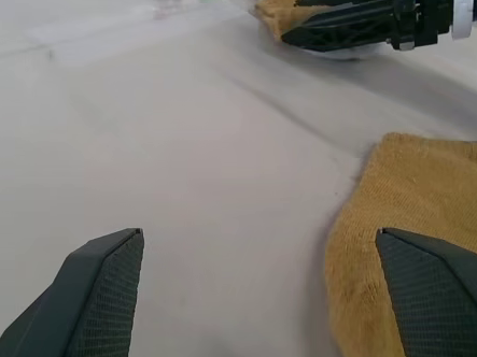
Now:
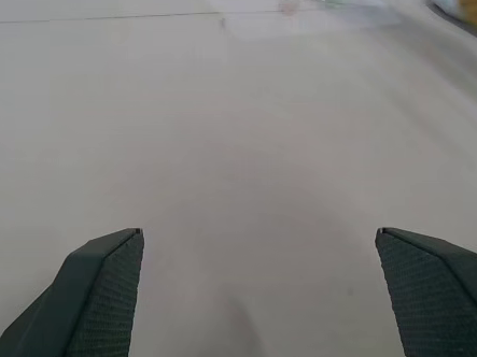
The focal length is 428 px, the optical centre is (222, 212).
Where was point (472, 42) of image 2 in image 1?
hidden
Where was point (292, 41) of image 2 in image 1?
[128, 56]
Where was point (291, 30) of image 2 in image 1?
[128, 45]
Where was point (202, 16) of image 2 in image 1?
[30, 51]
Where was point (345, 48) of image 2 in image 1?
[185, 51]
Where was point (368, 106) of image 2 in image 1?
[208, 105]
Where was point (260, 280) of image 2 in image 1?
hidden
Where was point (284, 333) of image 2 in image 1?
out of view
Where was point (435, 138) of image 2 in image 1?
[277, 121]
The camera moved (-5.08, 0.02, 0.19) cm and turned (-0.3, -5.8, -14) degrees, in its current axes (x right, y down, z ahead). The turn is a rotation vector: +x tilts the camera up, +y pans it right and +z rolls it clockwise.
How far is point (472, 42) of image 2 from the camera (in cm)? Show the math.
Same point in image 1: hidden, so can't triangulate
Estimated depth ≈ 35.1 cm
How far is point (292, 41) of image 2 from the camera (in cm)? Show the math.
Same point in image 1: (128, 56)
Lens distortion: small
Corrected for the turn = (128, 56) rotated by (0.3, 5.8, 14) degrees = (212, 43)
Shift in x = 212 − 292 = -80 px
Pixels from centre = 212 − 222 = -10 px
Depth = (focal length × move right − pixels from centre × move ahead) / shift = (428 × (-5.08) − (-10) × 0.19) / (-80) = (-2174.24 − (-1.9)) / (-80) = -2172.34 / (-80) = 27.2 cm
